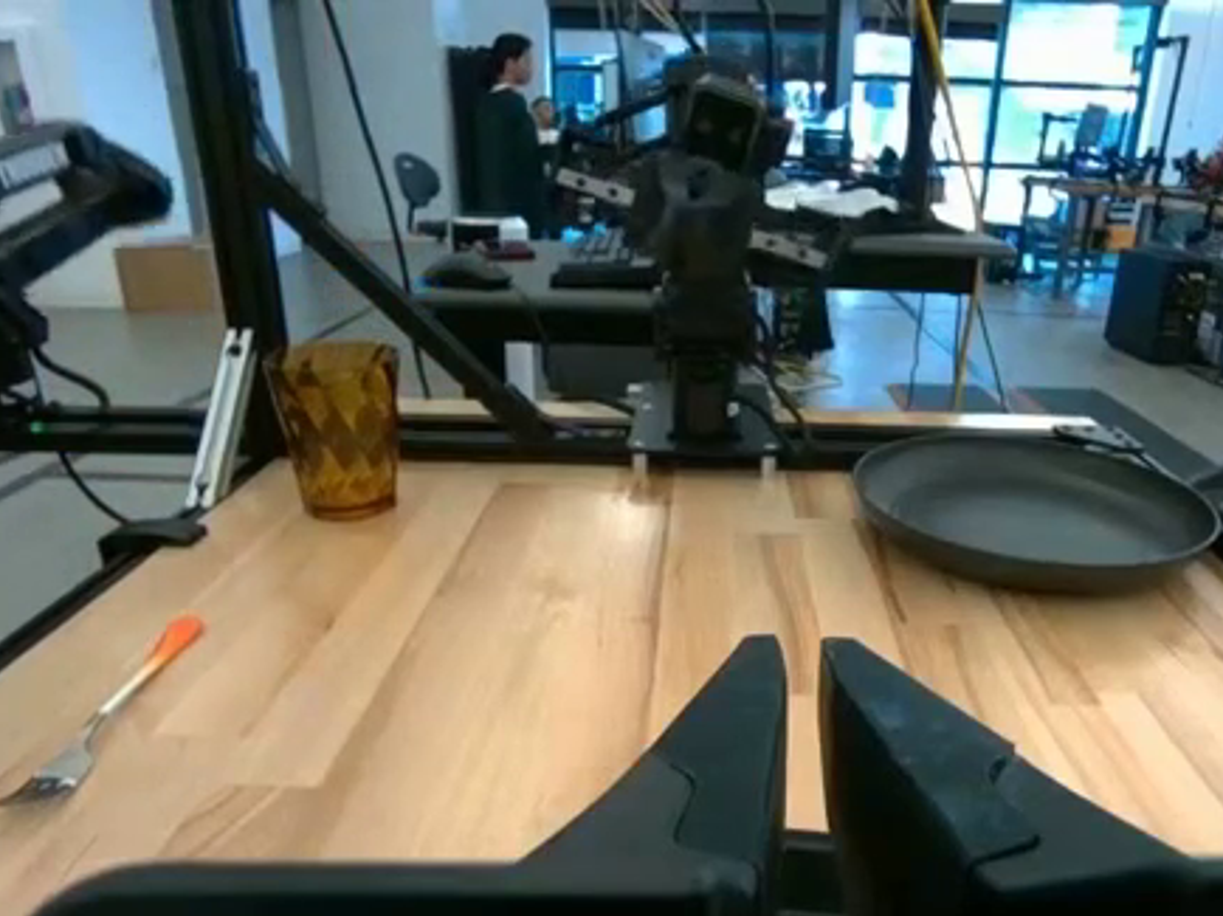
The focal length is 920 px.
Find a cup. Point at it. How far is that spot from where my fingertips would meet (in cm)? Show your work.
Where the fingertips would meet: at (809, 669), depth ≈ 10.9 cm
Cup: at (331, 379), depth ≈ 61.9 cm
Forward = object depth - fingertip depth = 61.9 - 10.9 = 51.0 cm
Right of the fingertips ≈ -27.5 cm
Down from the fingertips ≈ -11.0 cm
Straight-line distance = sqrt(forward^2 + right^2 + down^2) = sqrt(51.0^2 + (-27.5)^2 + (-11.0)^2) = 59.0 cm
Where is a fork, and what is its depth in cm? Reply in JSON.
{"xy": [63, 773], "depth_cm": 39.7}
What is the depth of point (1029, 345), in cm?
498.3
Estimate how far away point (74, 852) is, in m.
0.356
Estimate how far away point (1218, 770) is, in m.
0.424
